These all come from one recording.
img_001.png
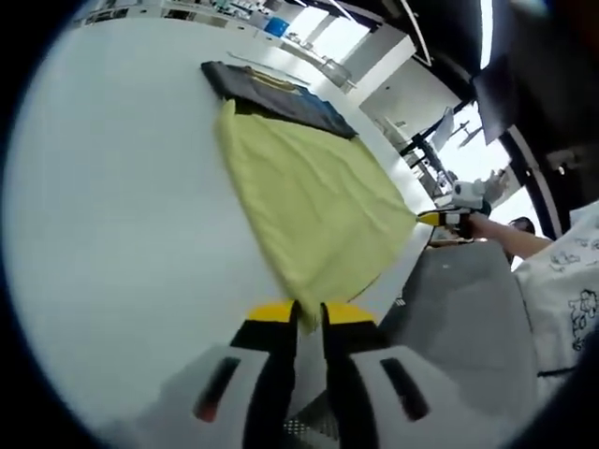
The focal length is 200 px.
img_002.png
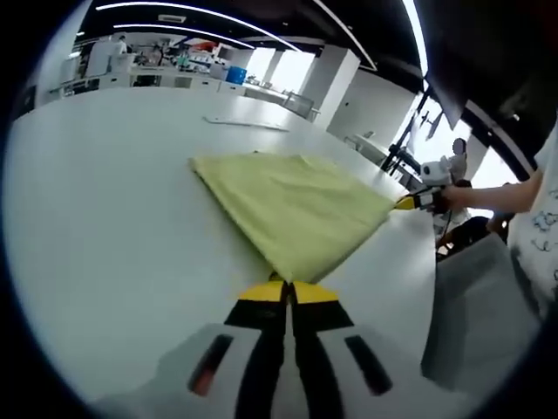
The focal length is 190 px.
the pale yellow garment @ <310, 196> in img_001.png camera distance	19.9 cm.
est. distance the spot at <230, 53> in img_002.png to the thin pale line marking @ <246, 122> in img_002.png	555.6 cm.
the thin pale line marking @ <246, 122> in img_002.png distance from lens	48.3 cm.
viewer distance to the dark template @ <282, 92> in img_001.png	31.8 cm.
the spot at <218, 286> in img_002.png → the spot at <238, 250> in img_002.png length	4.0 cm.
